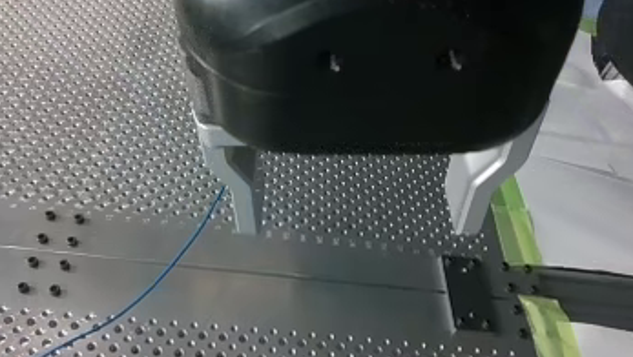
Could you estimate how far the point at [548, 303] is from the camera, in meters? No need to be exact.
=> 0.65 m
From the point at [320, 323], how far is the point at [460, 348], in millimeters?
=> 154 mm
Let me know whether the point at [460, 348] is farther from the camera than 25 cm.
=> yes
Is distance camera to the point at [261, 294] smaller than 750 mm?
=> yes
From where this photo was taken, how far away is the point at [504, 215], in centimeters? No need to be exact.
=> 74 cm
